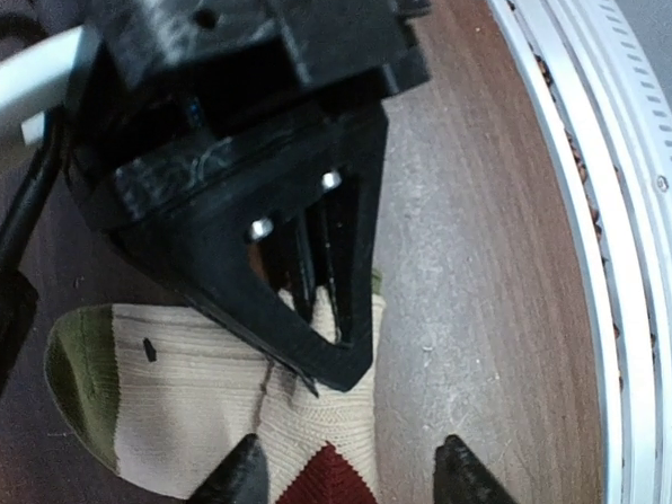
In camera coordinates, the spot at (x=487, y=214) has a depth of 153 mm.
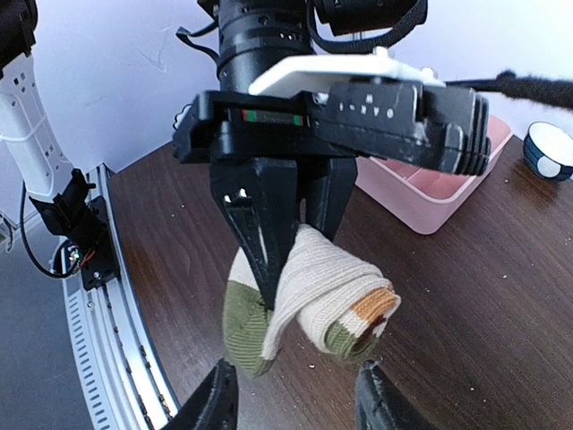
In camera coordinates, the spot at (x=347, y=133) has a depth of 92 mm.
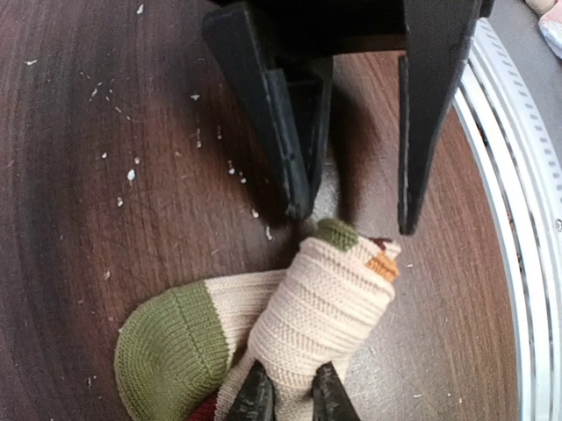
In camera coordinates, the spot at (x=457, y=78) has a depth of 61 mm.
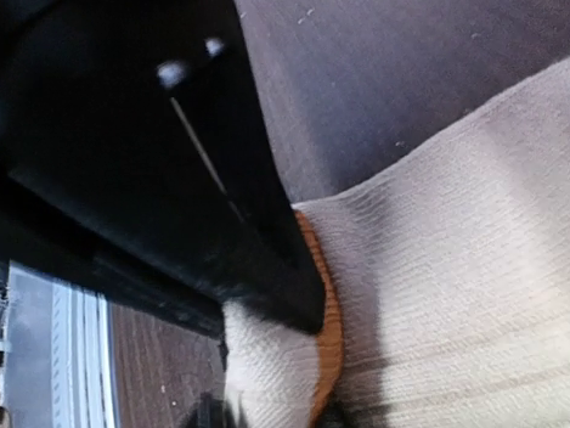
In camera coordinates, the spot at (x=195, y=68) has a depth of 83 mm.
